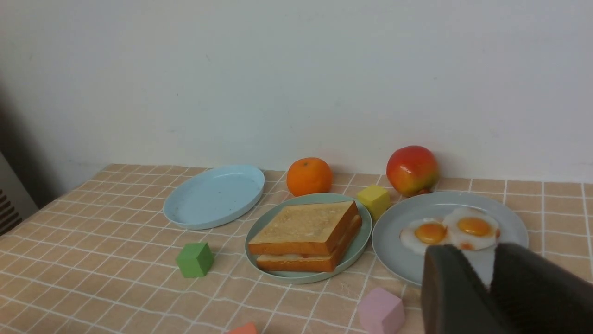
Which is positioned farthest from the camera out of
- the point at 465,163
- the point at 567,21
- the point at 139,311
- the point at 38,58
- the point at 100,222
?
the point at 38,58

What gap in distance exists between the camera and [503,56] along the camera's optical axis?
1.811 feet

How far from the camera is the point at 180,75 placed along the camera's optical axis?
0.784m

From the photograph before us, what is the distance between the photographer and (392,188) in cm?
68.5

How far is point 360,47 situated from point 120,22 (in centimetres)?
45.4

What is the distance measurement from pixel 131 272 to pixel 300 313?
0.297m

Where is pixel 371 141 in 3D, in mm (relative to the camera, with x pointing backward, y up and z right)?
(-700, 55, 110)

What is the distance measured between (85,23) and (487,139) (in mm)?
748

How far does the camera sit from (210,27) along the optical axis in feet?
2.302

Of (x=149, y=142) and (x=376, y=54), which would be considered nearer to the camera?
(x=376, y=54)

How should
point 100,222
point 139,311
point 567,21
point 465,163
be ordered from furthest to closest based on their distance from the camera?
point 100,222, point 465,163, point 139,311, point 567,21

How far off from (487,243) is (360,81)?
0.297m

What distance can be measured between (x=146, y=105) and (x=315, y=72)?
1.298 feet

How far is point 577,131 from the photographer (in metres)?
0.566

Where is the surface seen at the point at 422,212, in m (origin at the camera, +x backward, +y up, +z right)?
(-0.605, -0.055, 0.168)

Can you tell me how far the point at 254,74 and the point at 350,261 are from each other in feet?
1.197

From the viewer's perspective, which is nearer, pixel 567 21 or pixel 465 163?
pixel 567 21

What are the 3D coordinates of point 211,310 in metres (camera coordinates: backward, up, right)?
(-0.541, -0.175, -0.122)

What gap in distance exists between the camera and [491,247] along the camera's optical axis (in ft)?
1.713

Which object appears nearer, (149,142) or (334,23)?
(334,23)

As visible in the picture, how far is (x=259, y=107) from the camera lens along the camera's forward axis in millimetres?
752

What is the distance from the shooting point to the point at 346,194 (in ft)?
2.295

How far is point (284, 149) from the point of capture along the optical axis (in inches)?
30.85
